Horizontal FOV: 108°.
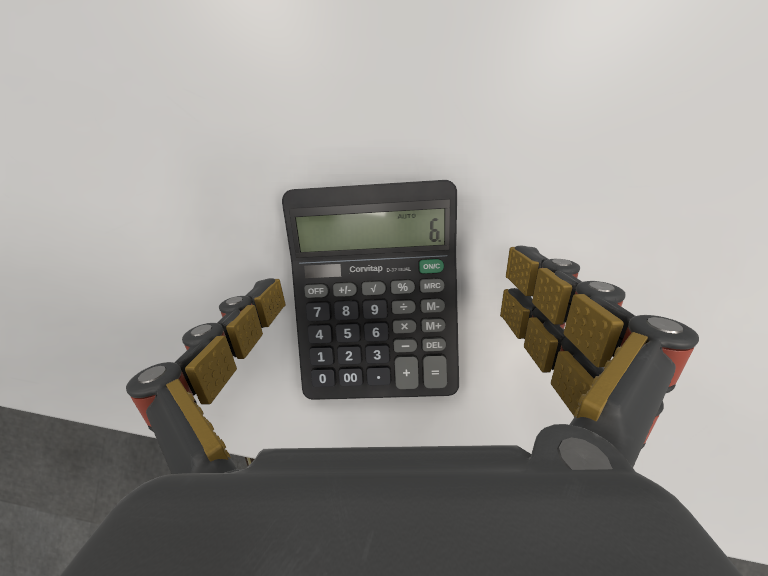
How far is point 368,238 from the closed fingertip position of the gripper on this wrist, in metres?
0.04

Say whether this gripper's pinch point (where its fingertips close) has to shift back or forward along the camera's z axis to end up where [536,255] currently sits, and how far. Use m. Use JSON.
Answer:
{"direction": "back", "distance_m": 0.030}

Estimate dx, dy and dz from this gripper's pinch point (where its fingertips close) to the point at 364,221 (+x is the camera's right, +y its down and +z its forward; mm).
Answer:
(-18, -45, 22)

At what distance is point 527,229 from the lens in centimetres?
21.1

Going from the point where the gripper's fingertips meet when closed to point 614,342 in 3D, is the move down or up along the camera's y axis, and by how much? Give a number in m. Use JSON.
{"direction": "down", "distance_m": 0.018}

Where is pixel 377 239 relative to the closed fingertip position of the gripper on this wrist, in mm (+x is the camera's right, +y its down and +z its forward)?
(-9, -33, 25)

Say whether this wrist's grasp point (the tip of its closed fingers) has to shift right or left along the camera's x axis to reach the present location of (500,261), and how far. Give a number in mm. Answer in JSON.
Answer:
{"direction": "right", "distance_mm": 84}

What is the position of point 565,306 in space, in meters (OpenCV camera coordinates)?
(0.073, 0.007, 0.113)

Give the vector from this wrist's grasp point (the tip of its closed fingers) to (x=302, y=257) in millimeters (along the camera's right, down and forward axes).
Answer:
(-62, -21, 29)

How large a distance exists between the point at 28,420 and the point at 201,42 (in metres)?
1.58

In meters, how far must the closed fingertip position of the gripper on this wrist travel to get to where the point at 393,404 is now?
0.11

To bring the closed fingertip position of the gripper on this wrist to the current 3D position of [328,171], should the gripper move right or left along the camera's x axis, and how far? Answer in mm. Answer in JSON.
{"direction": "left", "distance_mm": 47}

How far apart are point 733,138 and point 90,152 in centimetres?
48.6

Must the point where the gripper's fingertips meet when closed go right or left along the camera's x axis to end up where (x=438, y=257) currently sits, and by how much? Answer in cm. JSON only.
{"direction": "right", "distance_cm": 3.3}

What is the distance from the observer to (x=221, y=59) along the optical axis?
0.22 metres

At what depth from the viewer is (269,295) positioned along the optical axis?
0.15 metres

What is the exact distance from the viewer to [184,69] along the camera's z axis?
0.22m

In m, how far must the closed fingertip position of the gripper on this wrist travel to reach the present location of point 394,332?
0.04

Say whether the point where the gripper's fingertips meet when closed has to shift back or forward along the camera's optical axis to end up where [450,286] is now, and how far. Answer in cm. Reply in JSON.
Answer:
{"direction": "forward", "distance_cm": 2.9}

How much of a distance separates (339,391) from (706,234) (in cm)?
29.4
